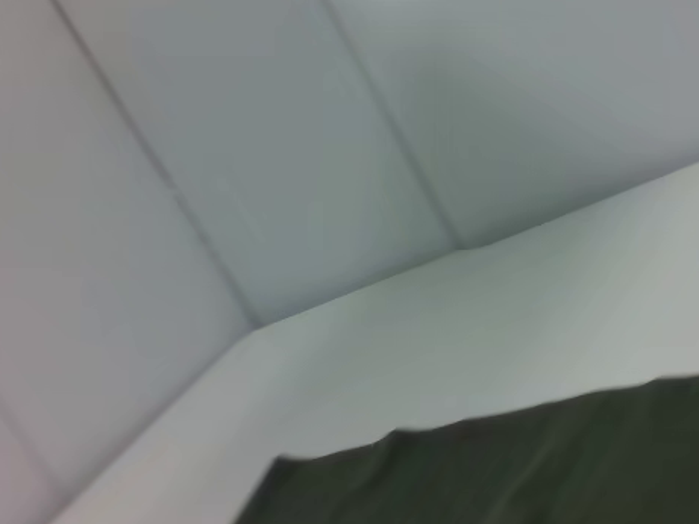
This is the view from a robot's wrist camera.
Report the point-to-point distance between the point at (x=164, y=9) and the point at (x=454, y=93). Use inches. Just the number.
16.0

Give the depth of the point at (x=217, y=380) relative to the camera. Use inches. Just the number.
48.3

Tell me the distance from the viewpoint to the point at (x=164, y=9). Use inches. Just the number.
46.5

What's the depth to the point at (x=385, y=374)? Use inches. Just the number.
34.7

